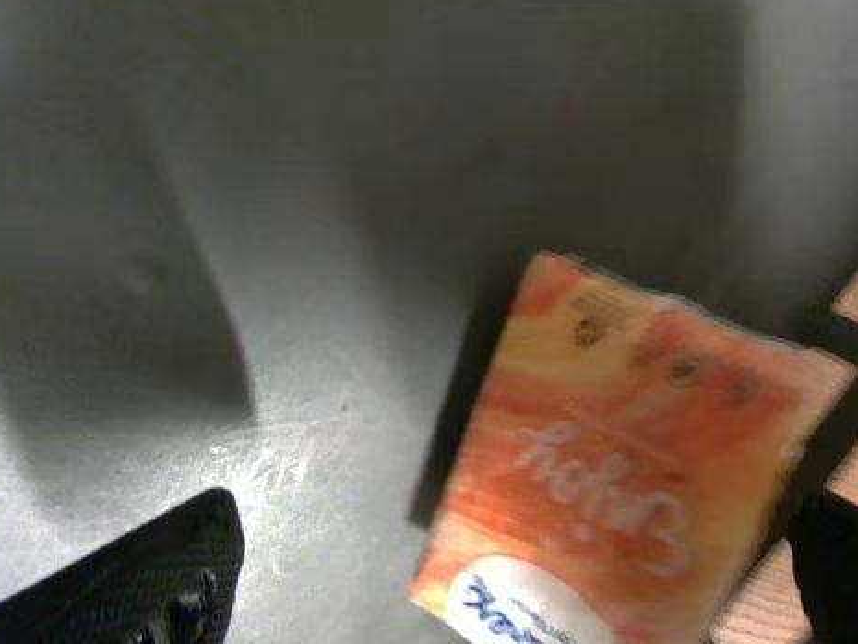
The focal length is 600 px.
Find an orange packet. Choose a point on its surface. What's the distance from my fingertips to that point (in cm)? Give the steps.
Where the fingertips would meet: at (506, 525), depth ≈ 9.5 cm
Orange packet: at (628, 469), depth ≈ 9.7 cm
Ahead = object depth - fingertip depth = 9.7 - 9.5 = 0.2 cm
Right of the fingertips ≈ 2.0 cm
Down from the fingertips ≈ -0.8 cm
Straight-line distance = sqrt(ahead^2 + right^2 + down^2) = sqrt(0.2^2 + 2.0^2 + (-0.8)^2) = 2.2 cm
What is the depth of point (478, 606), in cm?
10.8
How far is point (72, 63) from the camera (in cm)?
8.7
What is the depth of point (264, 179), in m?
0.10
